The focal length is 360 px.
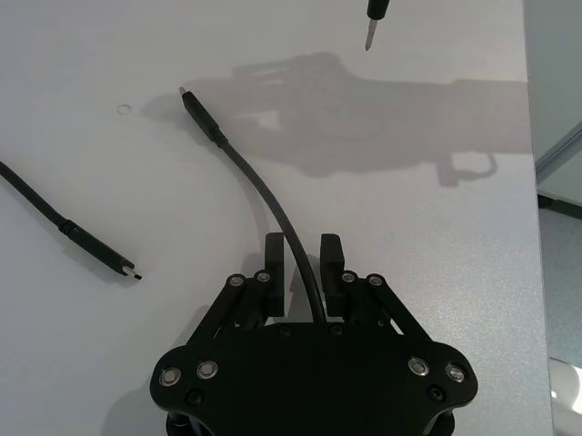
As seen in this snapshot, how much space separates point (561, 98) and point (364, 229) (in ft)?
3.061

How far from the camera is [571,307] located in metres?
1.034

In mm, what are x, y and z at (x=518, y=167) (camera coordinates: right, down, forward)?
(134, -31, 208)

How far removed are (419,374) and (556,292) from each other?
1.234 metres

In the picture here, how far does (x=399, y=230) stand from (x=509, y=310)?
63 millimetres

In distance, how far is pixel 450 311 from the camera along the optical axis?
6.45 inches

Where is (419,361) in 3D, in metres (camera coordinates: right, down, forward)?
(0.036, 0.040, 0.100)

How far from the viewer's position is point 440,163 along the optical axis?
7.96 inches

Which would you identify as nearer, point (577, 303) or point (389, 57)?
point (389, 57)

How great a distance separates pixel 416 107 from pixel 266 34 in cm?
10.9

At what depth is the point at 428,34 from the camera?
255mm

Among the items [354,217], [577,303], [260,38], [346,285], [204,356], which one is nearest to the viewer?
[204,356]

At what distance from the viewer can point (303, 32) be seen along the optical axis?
0.241 metres

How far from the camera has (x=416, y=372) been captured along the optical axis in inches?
3.81

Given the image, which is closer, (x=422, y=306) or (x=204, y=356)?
(x=204, y=356)

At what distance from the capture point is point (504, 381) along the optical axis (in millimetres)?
154

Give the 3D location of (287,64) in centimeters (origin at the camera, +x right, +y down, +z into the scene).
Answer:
(-0.1, -9.7, 22.4)

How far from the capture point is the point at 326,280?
5.86 inches

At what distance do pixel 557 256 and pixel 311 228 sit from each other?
1265 millimetres

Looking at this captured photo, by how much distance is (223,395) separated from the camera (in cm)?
9.0

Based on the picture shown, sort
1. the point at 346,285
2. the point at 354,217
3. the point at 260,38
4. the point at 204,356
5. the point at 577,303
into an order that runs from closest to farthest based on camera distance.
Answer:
the point at 204,356, the point at 346,285, the point at 354,217, the point at 260,38, the point at 577,303

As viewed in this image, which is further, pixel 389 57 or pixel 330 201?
pixel 389 57

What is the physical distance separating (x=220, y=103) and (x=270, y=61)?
0.152 feet
